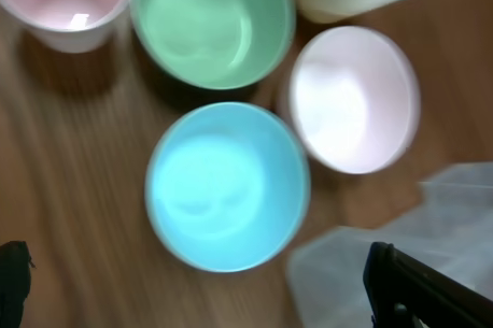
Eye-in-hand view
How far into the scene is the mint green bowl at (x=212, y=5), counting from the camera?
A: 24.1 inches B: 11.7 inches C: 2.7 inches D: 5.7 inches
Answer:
B
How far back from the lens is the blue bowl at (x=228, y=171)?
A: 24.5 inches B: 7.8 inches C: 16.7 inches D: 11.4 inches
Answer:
D
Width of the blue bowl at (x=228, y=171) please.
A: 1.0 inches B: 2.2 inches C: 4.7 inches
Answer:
C
